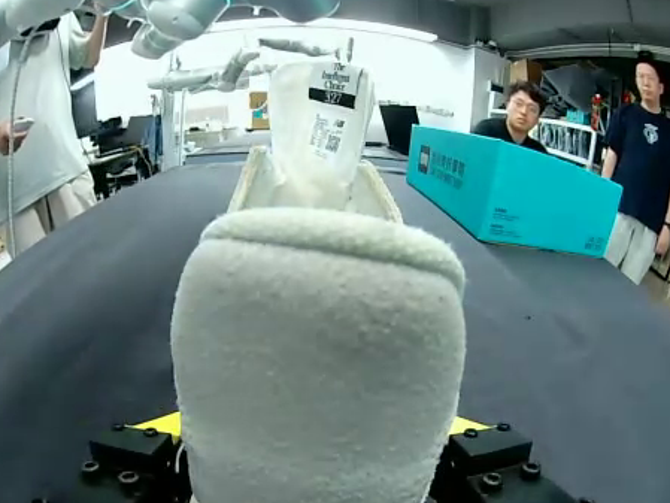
Input: distance camera the point at x=264, y=387
Output: The distance between the lens and the point at x=264, y=387 is 2.1 in.
Input: Guess how far the point at x=552, y=169 is from the lens.
Output: In this image, the depth of the point at x=552, y=169 is roughly 13.7 in.
Input: I want to know how far the point at x=190, y=78 is from the camera.
Output: The point at x=190, y=78 sits 60.2 in from the camera.
Input: Tell me how far into the scene the point at x=479, y=99 sits, measured from the camera.
Output: The z-distance from the camera to the point at x=479, y=99 is 166.4 in.
Input: How much further from the lens than the point at x=560, y=339 is the point at x=384, y=91?
Output: Depth-wise, the point at x=384, y=91 exceeds the point at x=560, y=339 by 156.7 in.
Input: Compute the depth of the point at x=111, y=293 in camera coordinates.
Output: The picture puts the point at x=111, y=293 at a depth of 8.6 in.
